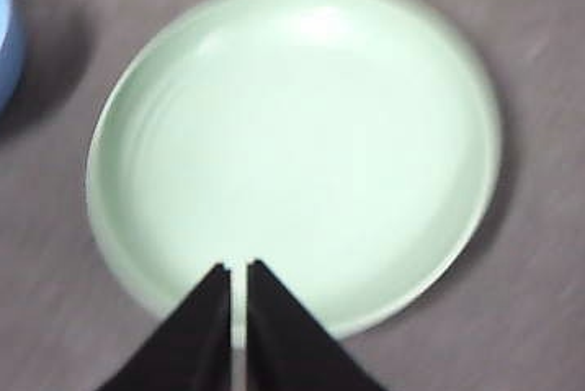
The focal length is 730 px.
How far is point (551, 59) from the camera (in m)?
0.374
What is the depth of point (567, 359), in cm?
30.2
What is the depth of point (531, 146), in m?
0.354
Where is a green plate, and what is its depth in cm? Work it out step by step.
Pixel: (304, 126)
Endpoints: (87, 176), (498, 138)
Apparent size = sqrt((498 - 87)^2 + (176 - 138)^2) = 413 px
Real size ≈ 20.2 cm
Distance = focal length * real size / apparent size = 730 * 20.2 / 413 = 35.7 cm
